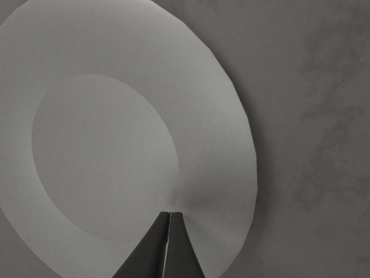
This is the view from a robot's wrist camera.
**What is the distance between the camera and the point at [115, 96], in millimeters? Leave out the unit.**
149

**Between the plate at [118, 135] and the point at [74, 260], what's closest to the camera?**
plate at [118, 135]

**Estimate the distance from the camera to the point at [190, 9]. In millimeters, please. Leave out the unit.**
125

**Which has the larger depth value, the point at [159, 98] or the point at [37, 166]?**
point at [37, 166]

**Depth to the point at [92, 5], please. In millimeters, please. Leave out the unit.**
128

**At what distance from the camera does the point at [69, 41] appear, in millimeters? Leave out the unit.**
142

